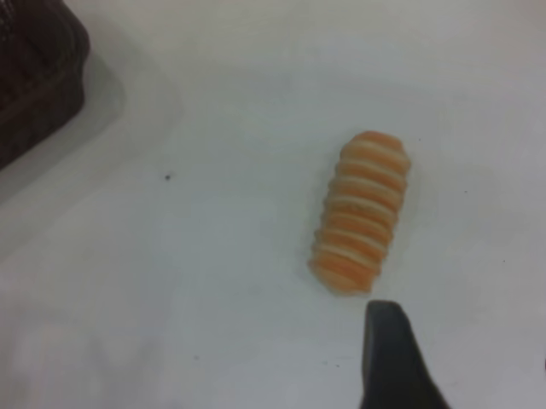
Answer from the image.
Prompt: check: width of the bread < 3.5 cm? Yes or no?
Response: no

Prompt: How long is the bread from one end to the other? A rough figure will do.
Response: roughly 15 cm

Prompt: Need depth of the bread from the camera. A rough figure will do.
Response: roughly 42 cm

